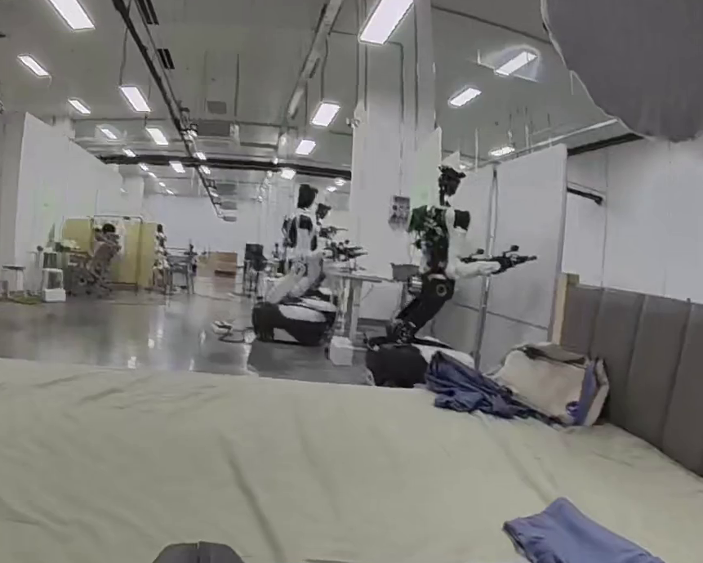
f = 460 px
Prompt: From the camera, how far is pixel (17, 7)? [feet]
Response: 16.1

Prompt: Which is closest to the camera between pixel (282, 53) and pixel (51, 540)?
Response: pixel (51, 540)

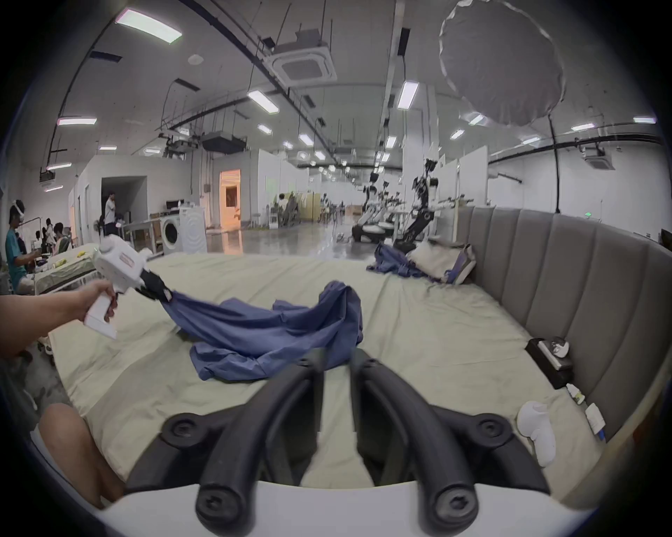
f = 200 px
Prompt: From the camera, how far is pixel (203, 122)? [feet]
Response: 16.7

Prompt: Which is closest to the camera between pixel (405, 211) and pixel (291, 155)?
Response: pixel (405, 211)

